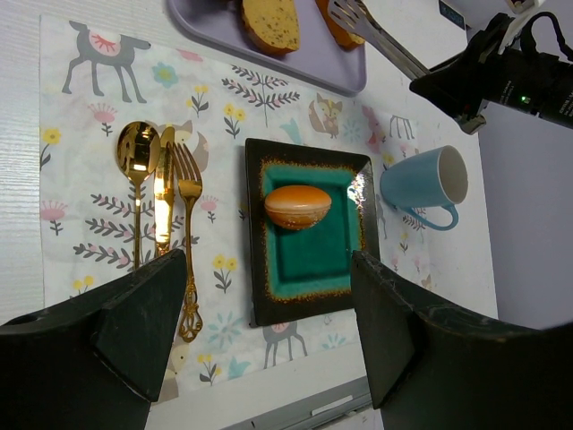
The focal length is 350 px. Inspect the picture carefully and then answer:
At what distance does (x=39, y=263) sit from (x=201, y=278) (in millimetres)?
141

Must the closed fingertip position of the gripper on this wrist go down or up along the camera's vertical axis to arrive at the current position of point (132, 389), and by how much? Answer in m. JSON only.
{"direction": "down", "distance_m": 0.030}

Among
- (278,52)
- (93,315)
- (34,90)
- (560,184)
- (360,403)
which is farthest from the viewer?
(560,184)

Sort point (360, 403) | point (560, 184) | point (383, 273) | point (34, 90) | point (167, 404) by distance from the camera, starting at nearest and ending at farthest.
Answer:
point (383, 273)
point (34, 90)
point (167, 404)
point (360, 403)
point (560, 184)

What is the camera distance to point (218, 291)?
370 mm

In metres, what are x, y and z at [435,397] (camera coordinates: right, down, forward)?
(0.032, 0.037, 0.071)

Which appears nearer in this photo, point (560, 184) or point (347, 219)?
point (347, 219)

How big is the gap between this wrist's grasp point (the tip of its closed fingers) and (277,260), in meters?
0.26

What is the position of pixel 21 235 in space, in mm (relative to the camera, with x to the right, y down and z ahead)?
(-205, 13, 277)

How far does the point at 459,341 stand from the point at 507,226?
2.844 ft

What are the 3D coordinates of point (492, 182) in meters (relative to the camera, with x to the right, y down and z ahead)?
(0.493, -0.084, 0.807)

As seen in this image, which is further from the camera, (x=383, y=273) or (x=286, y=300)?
(x=286, y=300)

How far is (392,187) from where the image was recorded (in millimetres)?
531

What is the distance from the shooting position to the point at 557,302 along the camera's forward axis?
711 millimetres

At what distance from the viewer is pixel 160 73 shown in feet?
1.17

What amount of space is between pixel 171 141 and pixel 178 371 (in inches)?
8.92

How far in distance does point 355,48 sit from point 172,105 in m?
0.33

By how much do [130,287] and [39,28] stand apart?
0.32 meters

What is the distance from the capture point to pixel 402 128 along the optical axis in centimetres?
60.1

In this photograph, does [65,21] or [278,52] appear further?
[278,52]

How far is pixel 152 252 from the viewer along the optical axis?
1.102 feet

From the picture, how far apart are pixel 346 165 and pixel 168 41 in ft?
0.86

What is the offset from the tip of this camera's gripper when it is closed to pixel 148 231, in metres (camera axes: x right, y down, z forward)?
(-0.120, -0.004, 0.186)

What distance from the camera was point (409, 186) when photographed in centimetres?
50.2

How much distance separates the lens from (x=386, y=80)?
23.22 inches

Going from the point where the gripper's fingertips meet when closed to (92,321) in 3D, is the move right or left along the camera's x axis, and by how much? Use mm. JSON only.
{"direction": "left", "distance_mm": 35}

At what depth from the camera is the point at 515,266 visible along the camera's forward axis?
2.523 ft
